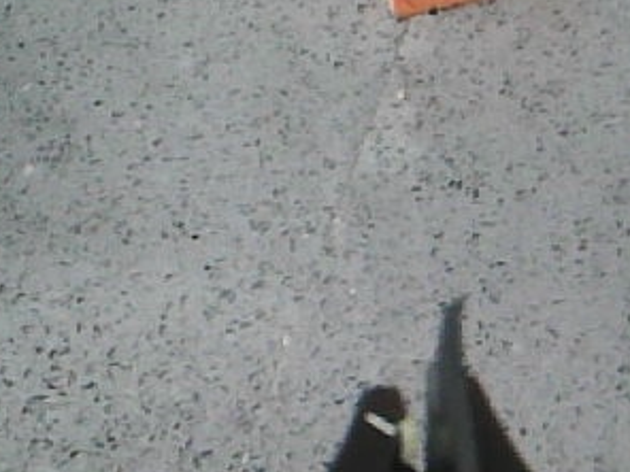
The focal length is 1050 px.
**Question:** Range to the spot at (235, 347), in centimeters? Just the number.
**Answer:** 26.1

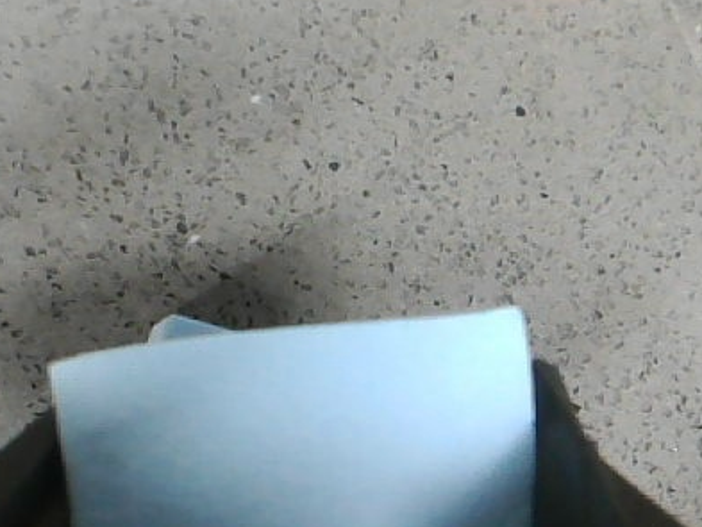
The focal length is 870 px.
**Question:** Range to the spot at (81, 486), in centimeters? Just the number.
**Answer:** 9.8

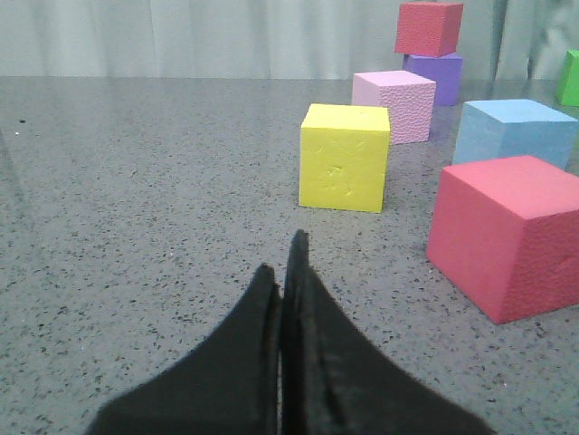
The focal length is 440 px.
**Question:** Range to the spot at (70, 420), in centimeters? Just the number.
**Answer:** 17.0

